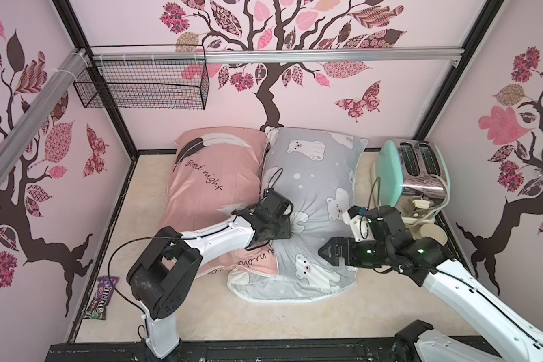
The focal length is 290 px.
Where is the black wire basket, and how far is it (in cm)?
(169, 85), 81.9 cm
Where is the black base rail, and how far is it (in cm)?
(203, 361), 74.3 cm
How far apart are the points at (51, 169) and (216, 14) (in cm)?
63.7
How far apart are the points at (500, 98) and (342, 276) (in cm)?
67.4
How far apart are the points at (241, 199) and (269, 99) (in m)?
0.431
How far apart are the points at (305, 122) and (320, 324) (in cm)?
74.4
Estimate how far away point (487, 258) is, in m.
0.894
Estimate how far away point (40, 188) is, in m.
0.758
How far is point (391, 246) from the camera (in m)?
0.587
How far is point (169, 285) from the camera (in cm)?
47.4
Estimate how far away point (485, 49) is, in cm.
90.0
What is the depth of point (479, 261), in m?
0.918
